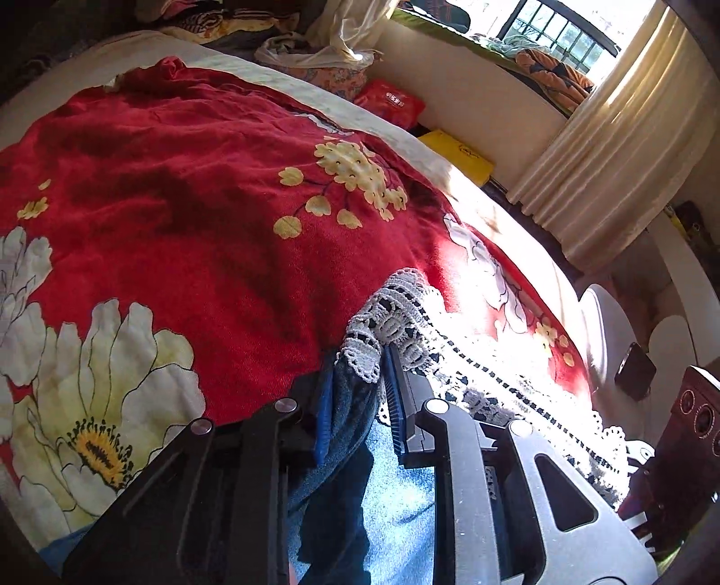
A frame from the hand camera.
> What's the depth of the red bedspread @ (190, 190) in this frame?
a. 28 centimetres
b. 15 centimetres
b. 15 centimetres
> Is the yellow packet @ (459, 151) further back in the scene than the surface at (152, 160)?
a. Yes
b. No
a. Yes
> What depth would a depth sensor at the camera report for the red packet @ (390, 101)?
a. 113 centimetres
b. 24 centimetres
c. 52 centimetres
a. 113 centimetres
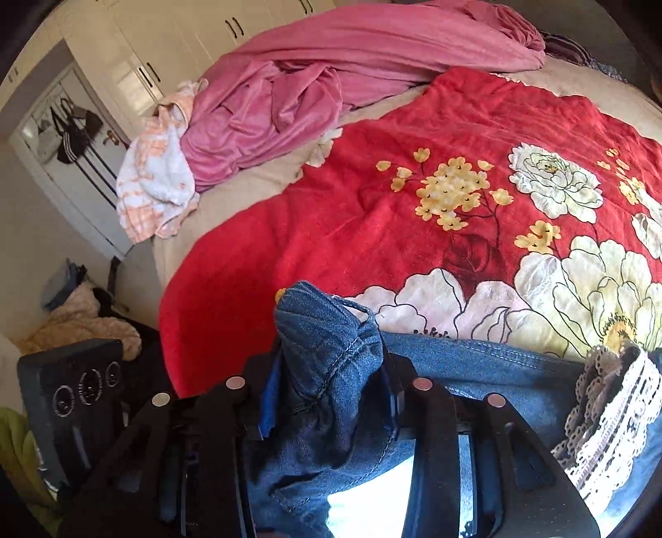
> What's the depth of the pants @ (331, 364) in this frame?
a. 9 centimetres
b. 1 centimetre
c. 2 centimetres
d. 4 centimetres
a. 9 centimetres
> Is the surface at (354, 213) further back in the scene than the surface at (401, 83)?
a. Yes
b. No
b. No
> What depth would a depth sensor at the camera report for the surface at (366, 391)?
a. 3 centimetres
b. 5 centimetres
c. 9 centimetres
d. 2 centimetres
c. 9 centimetres
